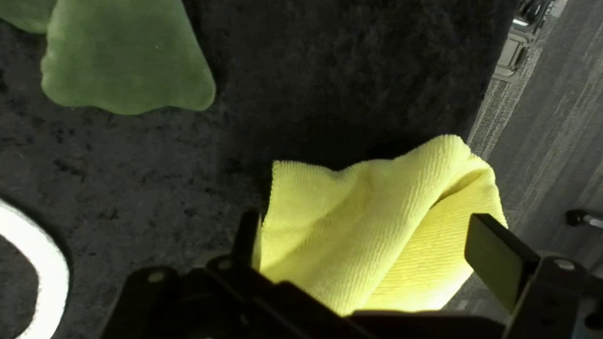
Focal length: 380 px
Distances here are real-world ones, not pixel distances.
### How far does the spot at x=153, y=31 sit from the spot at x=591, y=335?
approx 6.8 inches

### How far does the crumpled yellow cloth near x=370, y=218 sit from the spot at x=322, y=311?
approx 4.0 inches

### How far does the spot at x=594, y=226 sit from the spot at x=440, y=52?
approx 72.3 inches

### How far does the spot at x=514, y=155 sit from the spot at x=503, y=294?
approx 55.4 inches

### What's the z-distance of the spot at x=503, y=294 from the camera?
That's 5.3 inches.

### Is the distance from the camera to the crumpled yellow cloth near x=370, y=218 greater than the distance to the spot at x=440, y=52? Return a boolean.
False

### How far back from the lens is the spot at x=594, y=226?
Roughly 63.8 inches from the viewpoint.

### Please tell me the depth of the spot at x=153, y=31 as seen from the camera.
Approximately 5.5 inches.

